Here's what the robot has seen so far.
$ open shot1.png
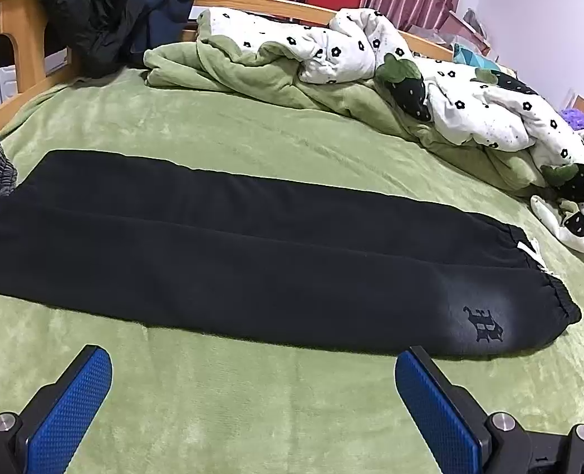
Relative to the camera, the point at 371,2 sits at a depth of 202.1 centimeters.
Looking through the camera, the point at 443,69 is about 85.9 centimeters away.
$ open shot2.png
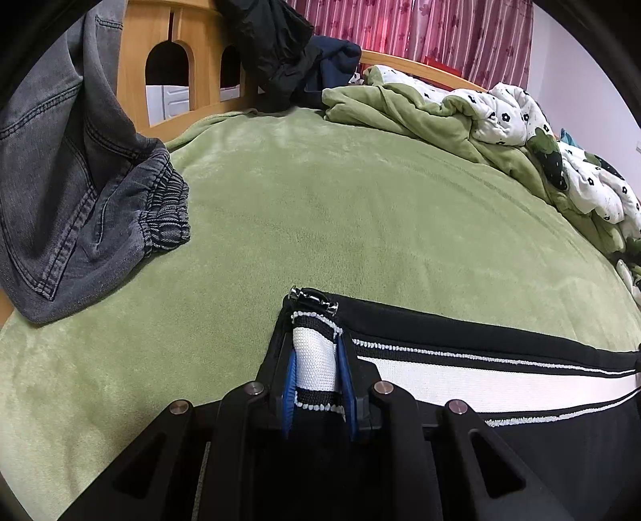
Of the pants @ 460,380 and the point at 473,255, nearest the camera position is the pants @ 460,380.
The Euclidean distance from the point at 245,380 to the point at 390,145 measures 50.4 centimeters.
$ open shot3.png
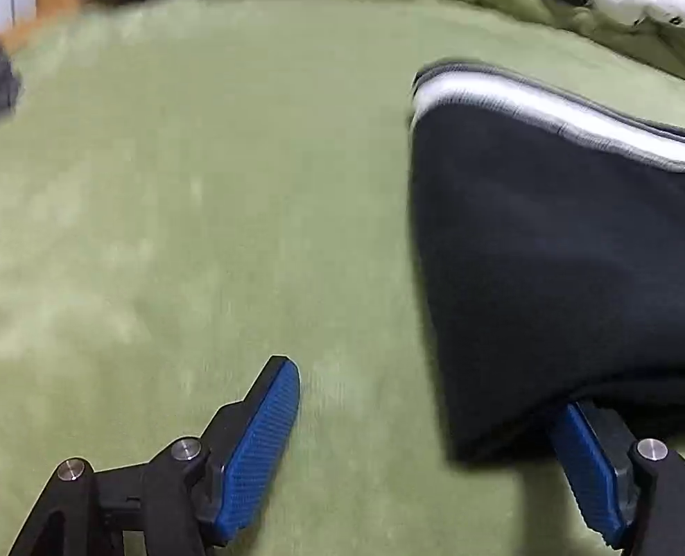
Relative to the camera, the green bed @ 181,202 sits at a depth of 22.2 centimeters.
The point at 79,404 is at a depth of 13.7 centimeters.
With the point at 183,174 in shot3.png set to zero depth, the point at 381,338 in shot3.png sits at -7.8 centimeters.
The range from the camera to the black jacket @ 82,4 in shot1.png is 56.8 centimeters.
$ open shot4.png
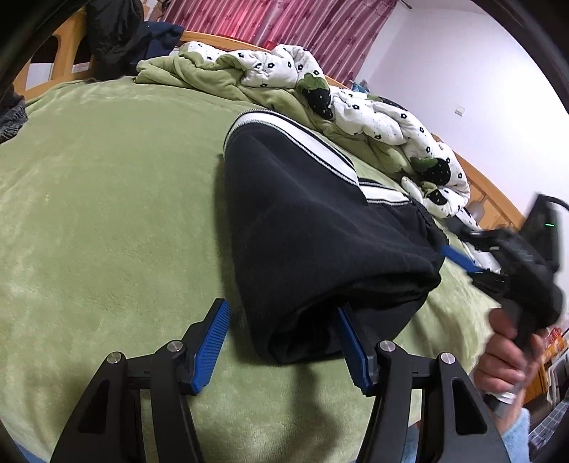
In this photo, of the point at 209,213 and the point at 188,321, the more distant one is the point at 209,213.
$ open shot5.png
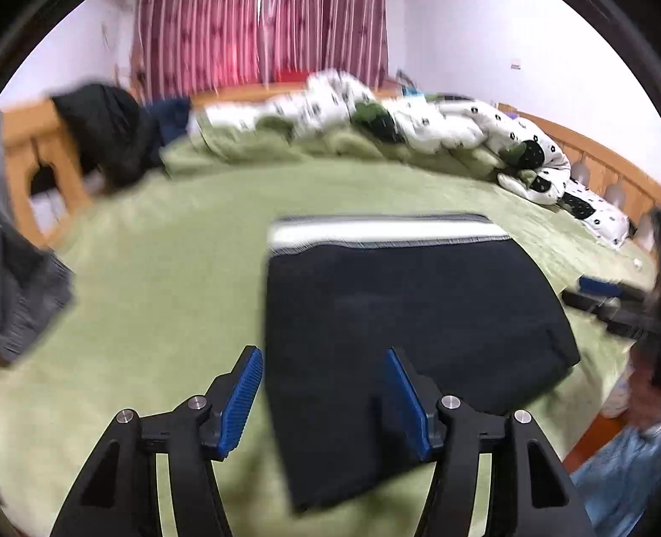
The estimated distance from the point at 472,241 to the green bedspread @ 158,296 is 40.5 centimeters.
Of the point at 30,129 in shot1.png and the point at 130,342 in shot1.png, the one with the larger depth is the point at 30,129 in shot1.png.
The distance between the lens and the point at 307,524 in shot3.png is 11.7 centimeters.
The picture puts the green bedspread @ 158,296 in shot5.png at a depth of 27.6 centimeters.
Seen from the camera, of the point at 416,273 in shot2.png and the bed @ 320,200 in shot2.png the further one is the bed @ 320,200 in shot2.png.
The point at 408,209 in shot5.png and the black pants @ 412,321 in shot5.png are 33.6 centimeters apart.
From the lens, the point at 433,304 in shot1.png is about 40.7 centimeters away.
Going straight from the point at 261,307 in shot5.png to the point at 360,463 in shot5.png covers 19.0 centimeters.
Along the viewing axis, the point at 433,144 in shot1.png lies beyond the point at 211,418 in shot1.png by 57.6 centimeters.
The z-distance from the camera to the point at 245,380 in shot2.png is 11.6 centimeters.
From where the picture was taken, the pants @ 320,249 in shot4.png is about 11.1 centimeters away.
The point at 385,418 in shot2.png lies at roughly 6.2 centimeters from the camera.
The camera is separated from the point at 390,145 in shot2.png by 44.8 centimeters.
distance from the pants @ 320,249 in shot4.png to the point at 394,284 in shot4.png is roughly 6.3 centimeters
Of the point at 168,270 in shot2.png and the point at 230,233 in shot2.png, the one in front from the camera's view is the point at 168,270 in shot2.png.
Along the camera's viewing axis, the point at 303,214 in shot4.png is 12.4 centimeters out.
